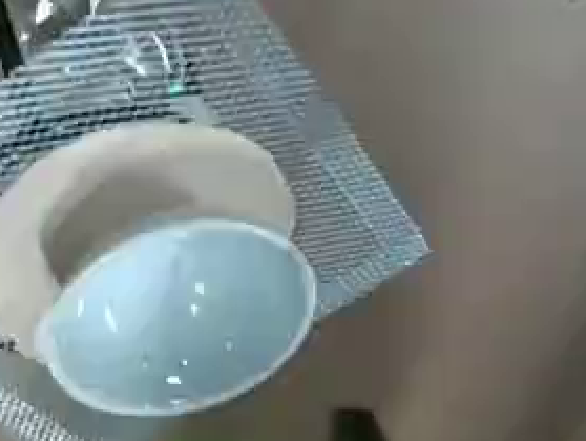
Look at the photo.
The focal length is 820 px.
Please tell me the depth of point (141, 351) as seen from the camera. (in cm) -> It's roughly 19.1 cm from the lens.
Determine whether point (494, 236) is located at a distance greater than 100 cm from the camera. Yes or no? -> no
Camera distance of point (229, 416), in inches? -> Close to 19.9 in.
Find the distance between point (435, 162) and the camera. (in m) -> 0.428 m from the camera.
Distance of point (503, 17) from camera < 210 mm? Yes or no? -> no
